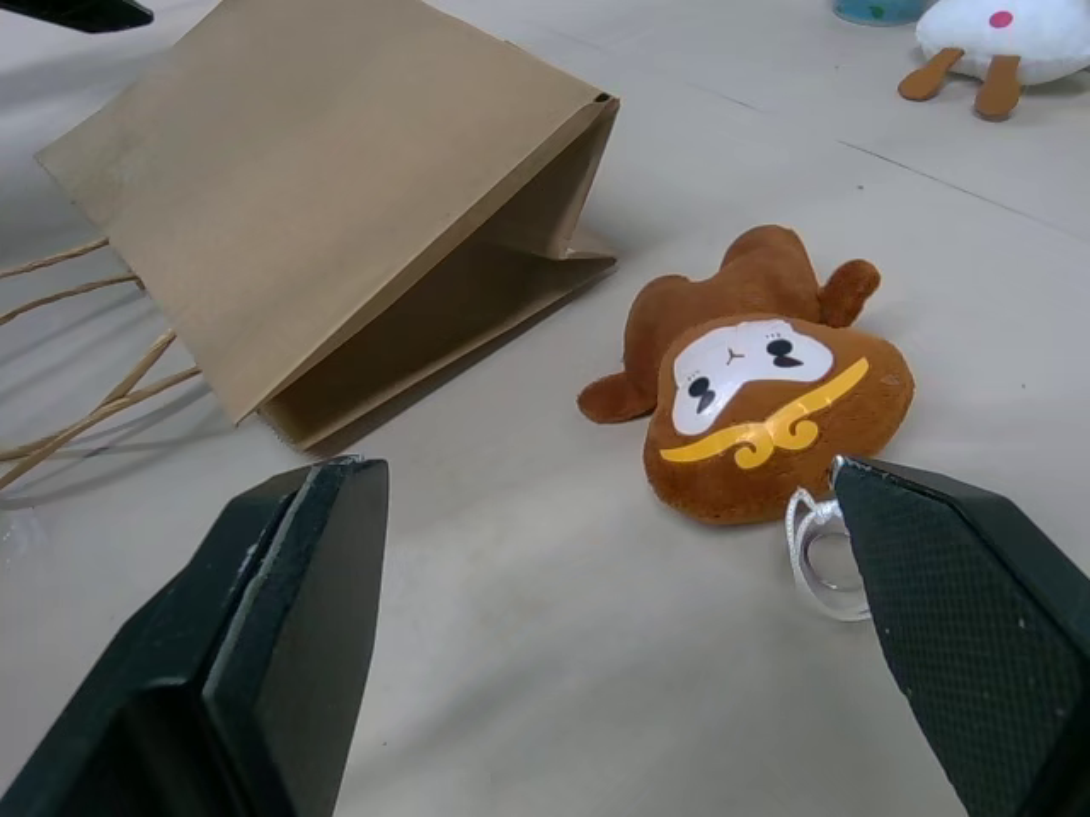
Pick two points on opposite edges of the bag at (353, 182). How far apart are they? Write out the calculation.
Physical size ≈ 14.3 cm
Opposite edges: (169, 322), (525, 53)
Size in the image = √((525 − 169)² + (322 − 53)²) = 446 px
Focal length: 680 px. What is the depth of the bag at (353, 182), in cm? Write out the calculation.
Distance from the camera = focal length × physical size / size in the image = 680 × 14.3 / 446 = 21.8 cm
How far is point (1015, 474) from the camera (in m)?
0.17
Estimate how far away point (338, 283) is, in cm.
19.6
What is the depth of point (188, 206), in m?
0.24
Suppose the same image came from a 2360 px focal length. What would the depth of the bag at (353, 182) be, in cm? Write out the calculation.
Distance from the camera = focal length × physical size / size in the image = 2360 × 14.3 / 446 = 75.7 cm
